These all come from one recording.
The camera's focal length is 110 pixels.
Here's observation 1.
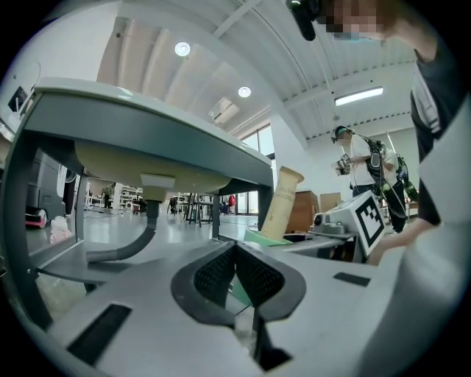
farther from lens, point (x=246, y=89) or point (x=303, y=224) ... point (x=246, y=89)
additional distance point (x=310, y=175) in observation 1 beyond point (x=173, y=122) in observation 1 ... 3.06 meters
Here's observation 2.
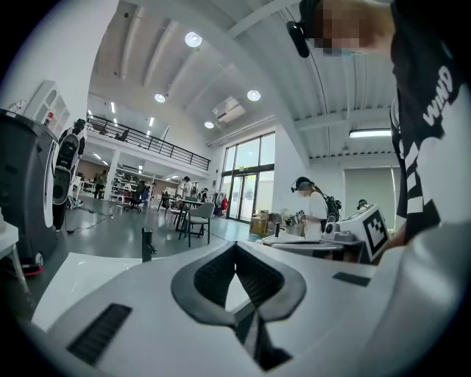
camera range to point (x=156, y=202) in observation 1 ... 0.28 meters
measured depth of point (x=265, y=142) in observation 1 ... 5.11 meters
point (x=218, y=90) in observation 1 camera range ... 4.08 meters
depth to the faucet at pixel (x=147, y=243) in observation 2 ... 0.33 meters
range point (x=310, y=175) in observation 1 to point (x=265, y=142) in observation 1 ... 2.80 meters
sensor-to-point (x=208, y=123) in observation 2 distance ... 5.25 meters
